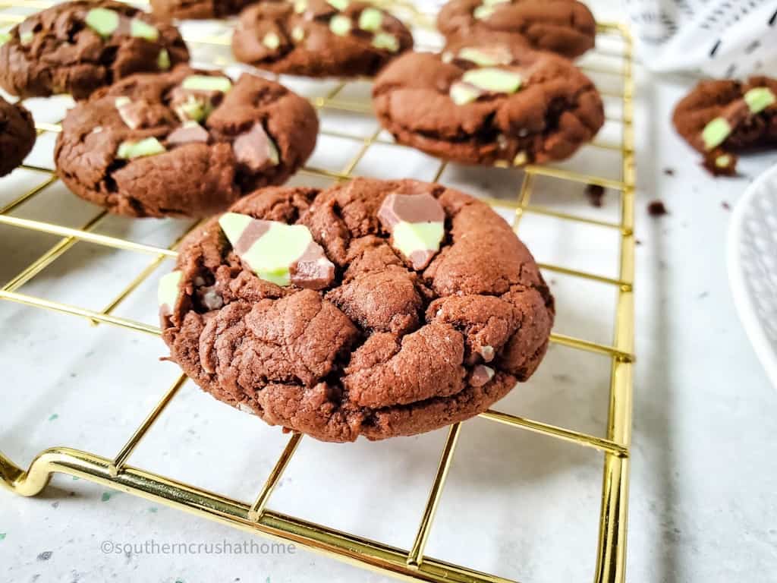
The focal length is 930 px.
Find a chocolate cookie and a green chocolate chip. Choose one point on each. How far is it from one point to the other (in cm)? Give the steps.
Chocolate cookie: pixel (358, 309), depth ~ 17.1 cm
Green chocolate chip: pixel (268, 247), depth ~ 18.1 cm
Offset in the image plane ~ 2.1 cm
Depth offset = 18.1 - 17.1 = 1.0 cm
Distance = sqrt(offset in the image plane**2 + depth offset**2) = sqrt(2.1**2 + 1.0**2) = 2.3 cm
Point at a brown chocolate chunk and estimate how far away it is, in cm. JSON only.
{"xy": [410, 209], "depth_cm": 19.1}
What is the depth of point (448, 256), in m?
0.182
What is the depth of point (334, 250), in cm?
18.3
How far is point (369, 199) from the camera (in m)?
0.196
